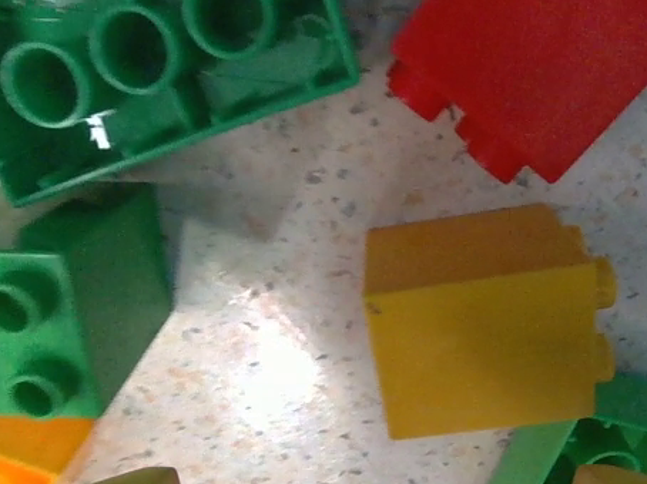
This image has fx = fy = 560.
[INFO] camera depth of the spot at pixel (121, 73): 9.3 cm
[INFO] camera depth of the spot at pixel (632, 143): 10.9 cm
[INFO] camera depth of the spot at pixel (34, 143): 10.4 cm
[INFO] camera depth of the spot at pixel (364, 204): 11.8 cm
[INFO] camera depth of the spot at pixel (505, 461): 13.5 cm
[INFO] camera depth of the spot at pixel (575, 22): 7.3 cm
